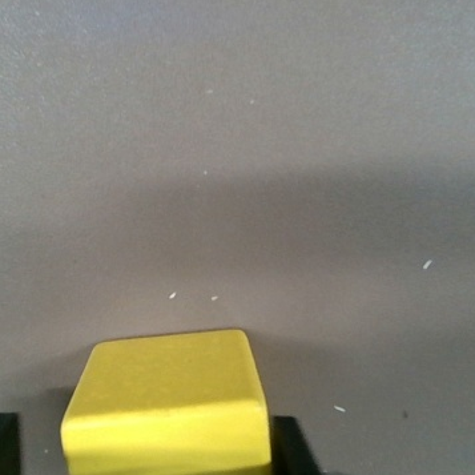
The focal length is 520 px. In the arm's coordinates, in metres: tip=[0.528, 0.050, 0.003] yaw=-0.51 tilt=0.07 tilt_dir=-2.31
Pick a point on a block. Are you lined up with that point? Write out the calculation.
Block: pixel (166, 454)
Where the gripper would land: (150, 436)
Error right in the picture ≈ 0.007 m
Error up in the picture ≈ 0.018 m (measured parallel to the ground, though from here the point appears below the landing spot)
Picture right, in the arm's axes = (cos(yaw), sin(yaw)) = (cos(-0.51), sin(-0.51)) = (0.873, -0.488)
Picture up, in the arm's axes = (-sin(yaw), cos(yaw)) = (0.488, 0.873)
Move = error right × picture right + error up × picture up = 0.007 × (0.873, -0.488) + 0.018 × (0.488, 0.873) = (0.015, 0.012) m
Target = tip + move = (0.528, 0.050) + (0.015, 0.012) = (0.543, 0.062) m
Length of the move = √(0.015² + 0.012²) = 0.019 m
Lined up (within 0.02 m)? 0.019 < 0.02, so yes
